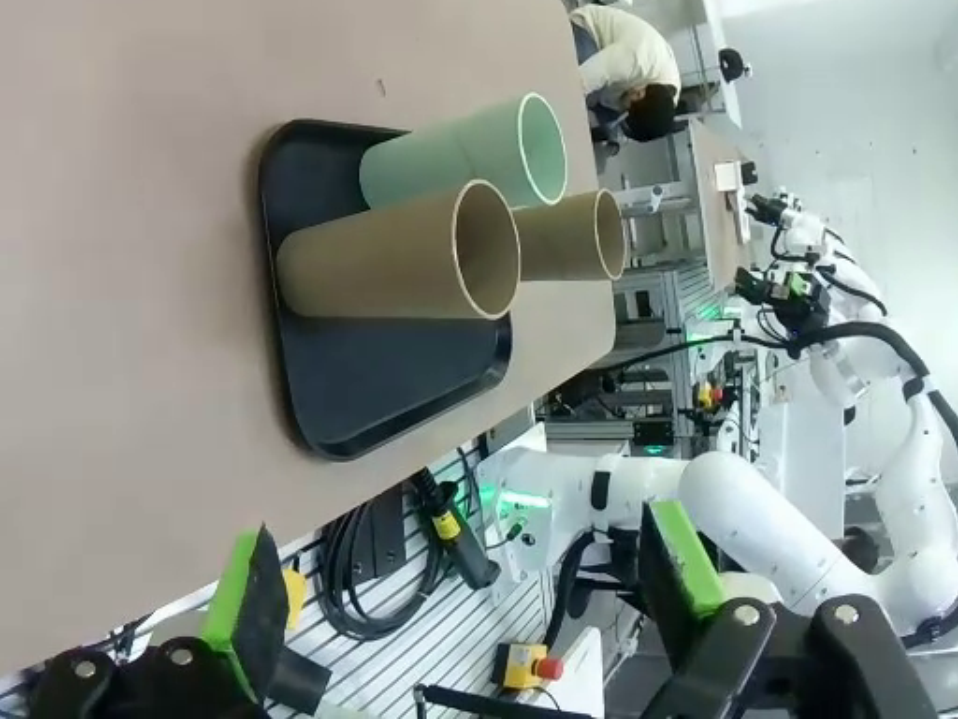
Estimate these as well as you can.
Query: How wide is the tan cup at pixel <435, 255> from the gripper's point of view?
a: 3.4 centimeters
b: 7.1 centimeters
Result: b: 7.1 centimeters
Query: Please tell me how long the tan cup at pixel <435, 255> is.
a: 30.0 centimeters
b: 16.9 centimeters
c: 53.3 centimeters
Result: b: 16.9 centimeters
